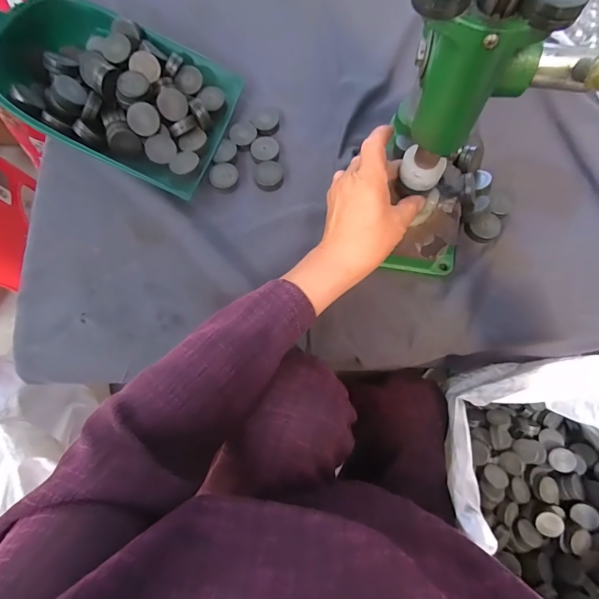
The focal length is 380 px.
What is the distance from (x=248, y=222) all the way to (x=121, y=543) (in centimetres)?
30.4

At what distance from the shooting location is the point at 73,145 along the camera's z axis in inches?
15.78

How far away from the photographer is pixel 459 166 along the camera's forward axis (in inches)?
16.16

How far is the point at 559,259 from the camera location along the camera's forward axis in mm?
408

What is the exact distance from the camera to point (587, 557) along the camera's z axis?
0.497 meters

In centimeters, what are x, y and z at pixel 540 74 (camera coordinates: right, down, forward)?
(16.6, -15.5, 26.0)

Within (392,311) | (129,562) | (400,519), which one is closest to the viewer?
(129,562)

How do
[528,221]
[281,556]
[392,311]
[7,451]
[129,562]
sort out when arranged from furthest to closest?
[7,451]
[528,221]
[392,311]
[281,556]
[129,562]

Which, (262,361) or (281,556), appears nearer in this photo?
(281,556)

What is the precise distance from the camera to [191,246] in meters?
0.407

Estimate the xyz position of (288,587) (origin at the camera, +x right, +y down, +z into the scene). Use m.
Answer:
(-0.007, 0.176, 0.232)

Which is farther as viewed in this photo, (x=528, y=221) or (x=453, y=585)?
(x=528, y=221)

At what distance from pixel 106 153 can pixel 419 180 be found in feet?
1.078

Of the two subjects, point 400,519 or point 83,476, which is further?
point 400,519

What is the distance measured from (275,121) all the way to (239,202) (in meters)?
0.118

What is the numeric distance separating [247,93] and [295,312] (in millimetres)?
326

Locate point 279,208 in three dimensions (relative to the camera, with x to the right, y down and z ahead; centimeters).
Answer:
(-2.3, -10.3, 42.9)

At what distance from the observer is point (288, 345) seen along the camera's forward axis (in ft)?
1.017

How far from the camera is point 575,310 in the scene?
1.300 ft

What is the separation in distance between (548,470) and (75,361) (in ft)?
2.076

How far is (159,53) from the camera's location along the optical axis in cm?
44.0

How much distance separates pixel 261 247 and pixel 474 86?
240mm

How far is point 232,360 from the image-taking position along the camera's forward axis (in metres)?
0.291
